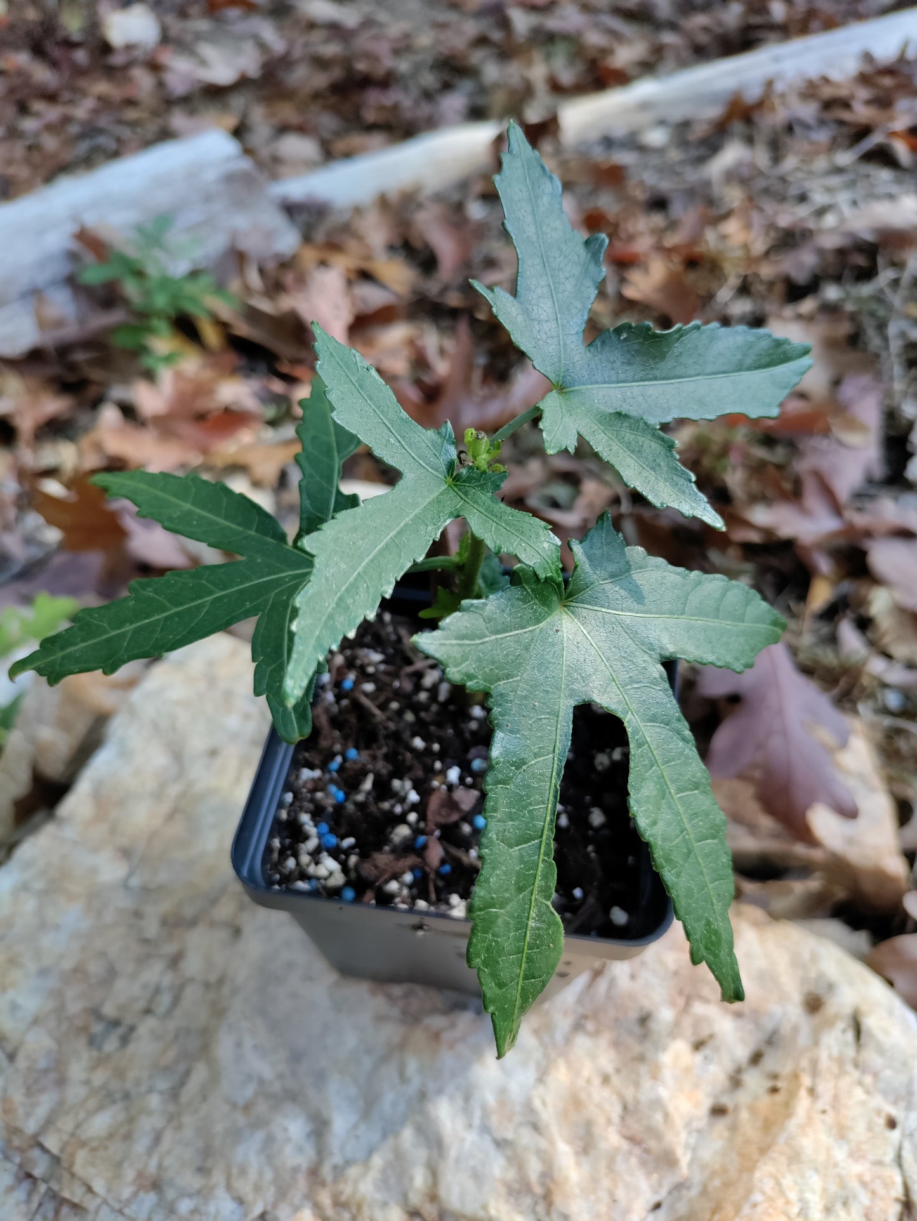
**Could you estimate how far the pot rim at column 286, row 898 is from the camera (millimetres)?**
~204 millimetres.

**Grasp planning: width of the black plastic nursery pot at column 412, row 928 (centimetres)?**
~8.9 centimetres.

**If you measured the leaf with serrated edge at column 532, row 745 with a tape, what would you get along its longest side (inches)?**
~3.6 inches.

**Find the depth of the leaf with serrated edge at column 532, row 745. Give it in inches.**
~6.5 inches.

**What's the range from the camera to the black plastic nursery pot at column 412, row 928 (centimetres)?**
~21.3 centimetres.

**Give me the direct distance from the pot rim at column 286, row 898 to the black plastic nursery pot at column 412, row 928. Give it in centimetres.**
~2.8 centimetres.

